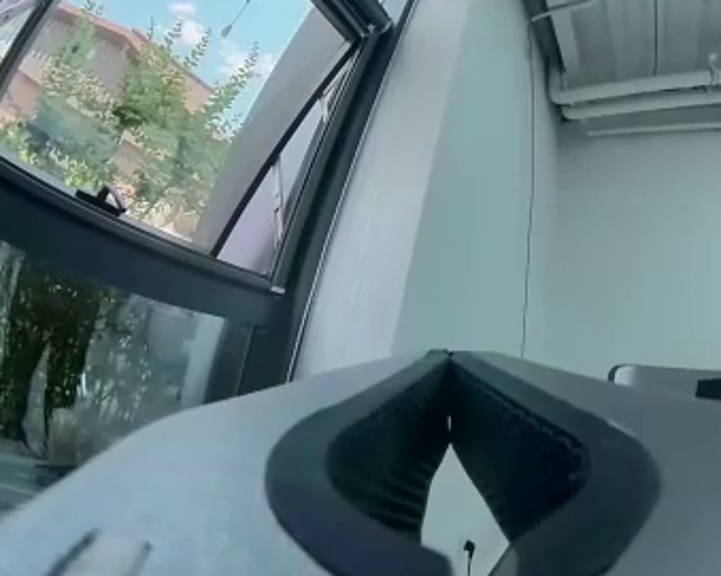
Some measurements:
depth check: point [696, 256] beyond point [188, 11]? Yes.
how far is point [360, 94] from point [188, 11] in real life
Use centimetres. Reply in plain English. My estimate is 45.3 cm.
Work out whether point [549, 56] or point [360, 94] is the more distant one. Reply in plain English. Point [549, 56], by depth.
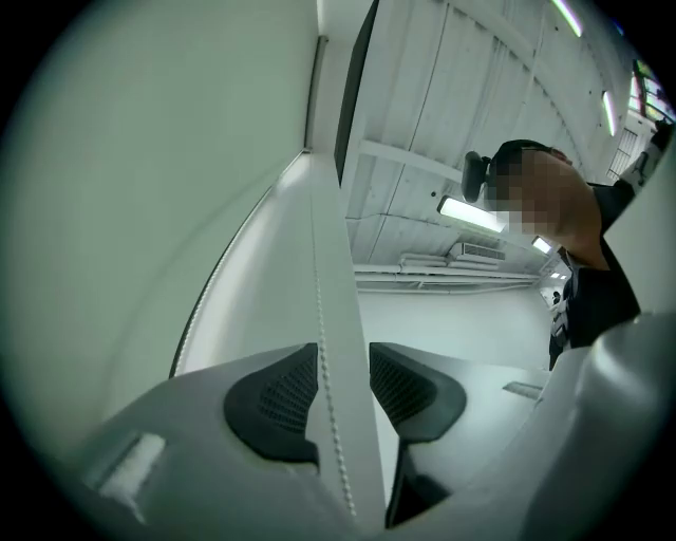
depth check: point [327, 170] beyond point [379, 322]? No.
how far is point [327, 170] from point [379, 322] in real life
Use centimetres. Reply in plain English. My estimate is 171.9 cm.
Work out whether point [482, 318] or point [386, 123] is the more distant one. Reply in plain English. Point [482, 318], by depth.
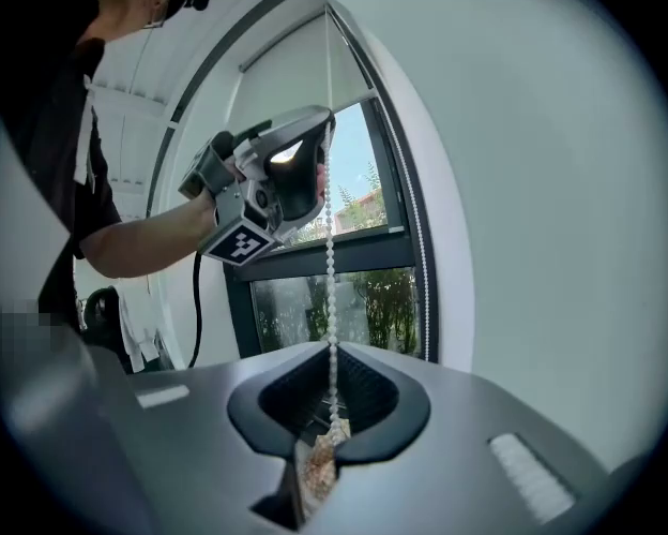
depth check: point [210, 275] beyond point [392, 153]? Yes.
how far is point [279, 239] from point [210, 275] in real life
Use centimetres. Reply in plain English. My estimate is 59.2 cm.
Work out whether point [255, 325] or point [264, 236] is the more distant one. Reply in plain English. Point [255, 325], by depth.
